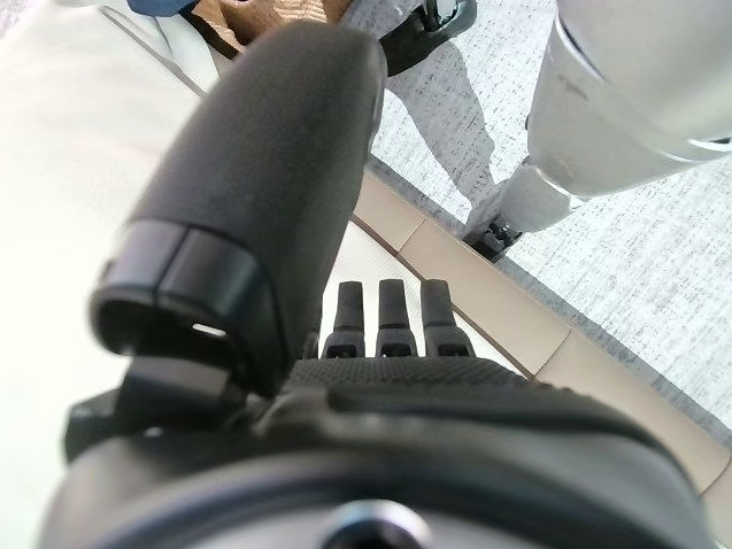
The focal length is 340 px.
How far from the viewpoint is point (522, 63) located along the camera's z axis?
1.919ft

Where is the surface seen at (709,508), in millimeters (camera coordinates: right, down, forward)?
(410, 280, 434)

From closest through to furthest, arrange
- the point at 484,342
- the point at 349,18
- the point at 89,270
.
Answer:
1. the point at 89,270
2. the point at 484,342
3. the point at 349,18

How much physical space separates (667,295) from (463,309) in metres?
0.356

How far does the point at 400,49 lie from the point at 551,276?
1.577 ft

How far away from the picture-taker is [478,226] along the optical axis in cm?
63.8

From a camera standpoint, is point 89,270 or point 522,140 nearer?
point 89,270

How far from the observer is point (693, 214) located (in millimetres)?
570

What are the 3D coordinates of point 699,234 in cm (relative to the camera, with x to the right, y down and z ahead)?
(51.2, -6.1, 57.1)

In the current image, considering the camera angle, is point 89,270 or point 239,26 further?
point 239,26

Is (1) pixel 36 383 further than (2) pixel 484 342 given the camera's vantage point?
No

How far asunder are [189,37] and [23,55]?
0.220 m

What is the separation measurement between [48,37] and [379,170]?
20.74 inches

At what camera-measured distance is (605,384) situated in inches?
19.35

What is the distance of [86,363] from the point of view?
1.082ft

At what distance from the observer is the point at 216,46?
55.6cm

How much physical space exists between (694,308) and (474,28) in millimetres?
575

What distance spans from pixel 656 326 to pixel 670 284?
0.071 metres

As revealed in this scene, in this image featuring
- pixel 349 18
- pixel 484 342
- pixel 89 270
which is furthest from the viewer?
pixel 349 18

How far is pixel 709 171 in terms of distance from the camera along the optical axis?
21.94 inches

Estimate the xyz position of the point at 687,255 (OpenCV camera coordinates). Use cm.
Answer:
(49.9, -3.0, 57.8)

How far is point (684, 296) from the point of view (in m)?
0.585

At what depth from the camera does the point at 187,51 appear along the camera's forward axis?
1.693 feet
